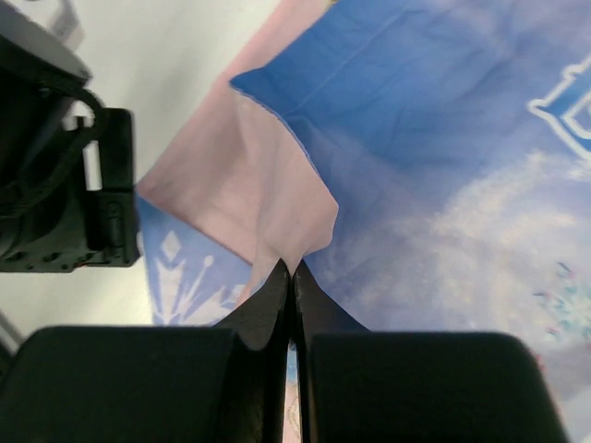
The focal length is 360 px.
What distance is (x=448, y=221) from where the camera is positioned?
28.7cm

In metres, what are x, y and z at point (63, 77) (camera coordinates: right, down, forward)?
(-0.074, -0.046, 0.114)

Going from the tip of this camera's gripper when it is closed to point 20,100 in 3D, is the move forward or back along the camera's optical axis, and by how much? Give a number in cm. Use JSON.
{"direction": "back", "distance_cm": 4.0}

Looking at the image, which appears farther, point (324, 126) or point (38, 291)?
point (38, 291)

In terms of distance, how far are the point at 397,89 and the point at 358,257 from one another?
14.3 cm

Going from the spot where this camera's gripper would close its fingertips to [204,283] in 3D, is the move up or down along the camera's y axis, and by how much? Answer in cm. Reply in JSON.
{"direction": "down", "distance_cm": 3.7}

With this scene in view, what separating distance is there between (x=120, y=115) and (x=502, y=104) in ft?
0.91

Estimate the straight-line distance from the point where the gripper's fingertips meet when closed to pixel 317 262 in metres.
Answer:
0.15

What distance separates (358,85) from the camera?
30.7 cm

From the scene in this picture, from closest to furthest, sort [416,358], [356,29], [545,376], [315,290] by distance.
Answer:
[416,358] < [315,290] < [545,376] < [356,29]

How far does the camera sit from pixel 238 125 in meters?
0.32

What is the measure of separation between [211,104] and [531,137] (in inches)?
10.67

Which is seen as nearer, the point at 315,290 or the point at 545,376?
the point at 315,290

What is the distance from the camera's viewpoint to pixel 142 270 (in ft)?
1.12

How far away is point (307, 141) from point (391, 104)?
0.08m

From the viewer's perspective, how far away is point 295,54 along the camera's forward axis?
1.054ft

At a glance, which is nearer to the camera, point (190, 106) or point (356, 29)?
point (356, 29)

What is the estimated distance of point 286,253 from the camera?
5.49 inches

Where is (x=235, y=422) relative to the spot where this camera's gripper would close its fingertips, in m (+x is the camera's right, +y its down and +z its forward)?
(-0.004, 0.005, -0.108)

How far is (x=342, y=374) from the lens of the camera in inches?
1.23

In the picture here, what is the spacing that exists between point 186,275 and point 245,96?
16.8cm

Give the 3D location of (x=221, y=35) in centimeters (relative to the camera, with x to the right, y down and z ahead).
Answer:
(-7.1, -17.4, 33.7)

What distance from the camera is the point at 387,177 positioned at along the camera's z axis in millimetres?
295

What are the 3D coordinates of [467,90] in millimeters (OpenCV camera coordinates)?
(138, -105, 290)

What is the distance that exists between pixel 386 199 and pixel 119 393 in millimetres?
280

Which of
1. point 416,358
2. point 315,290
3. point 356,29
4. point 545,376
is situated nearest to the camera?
point 416,358

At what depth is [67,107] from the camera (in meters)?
0.13
